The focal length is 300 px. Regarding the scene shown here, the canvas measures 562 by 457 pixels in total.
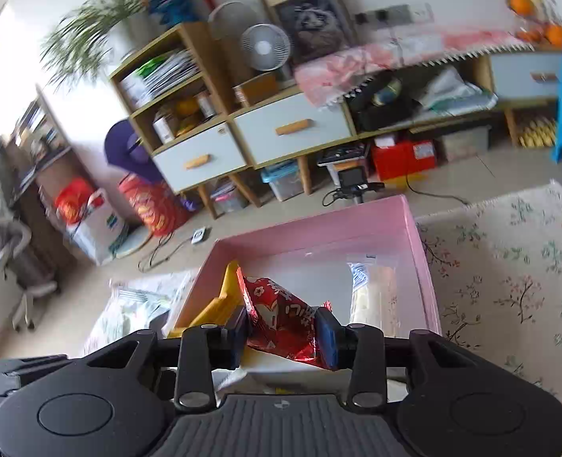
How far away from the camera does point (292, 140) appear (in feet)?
3.286

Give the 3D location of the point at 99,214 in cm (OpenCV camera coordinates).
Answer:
(-102.3, -8.9, 144.3)

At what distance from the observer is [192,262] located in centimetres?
111.7

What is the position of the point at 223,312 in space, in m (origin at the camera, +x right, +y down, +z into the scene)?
(-0.056, 0.082, 0.276)

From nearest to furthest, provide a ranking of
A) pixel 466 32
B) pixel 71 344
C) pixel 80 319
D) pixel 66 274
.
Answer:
pixel 466 32 < pixel 71 344 < pixel 80 319 < pixel 66 274

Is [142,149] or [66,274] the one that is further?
[66,274]

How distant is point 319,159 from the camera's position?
3.493 ft

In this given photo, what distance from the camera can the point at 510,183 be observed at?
74.0cm

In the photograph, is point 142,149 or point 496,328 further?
point 142,149

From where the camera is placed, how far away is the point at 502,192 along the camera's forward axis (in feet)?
2.409

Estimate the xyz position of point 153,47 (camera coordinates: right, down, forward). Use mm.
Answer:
(-463, -665, 858)

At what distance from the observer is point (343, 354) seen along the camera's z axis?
0.088 m

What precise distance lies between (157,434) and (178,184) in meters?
1.227

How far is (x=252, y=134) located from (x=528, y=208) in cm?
89.4

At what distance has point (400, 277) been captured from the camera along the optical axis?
279mm

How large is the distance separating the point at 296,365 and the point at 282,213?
0.941 m

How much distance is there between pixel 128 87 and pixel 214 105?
0.370 meters

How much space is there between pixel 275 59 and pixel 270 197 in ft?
1.883

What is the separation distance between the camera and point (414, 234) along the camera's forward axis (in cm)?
27.2

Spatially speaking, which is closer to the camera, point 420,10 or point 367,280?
point 367,280

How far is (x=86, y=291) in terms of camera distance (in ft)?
4.538

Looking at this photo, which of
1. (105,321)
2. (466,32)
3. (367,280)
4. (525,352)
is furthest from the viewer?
(466,32)

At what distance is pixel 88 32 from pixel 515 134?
1776 mm
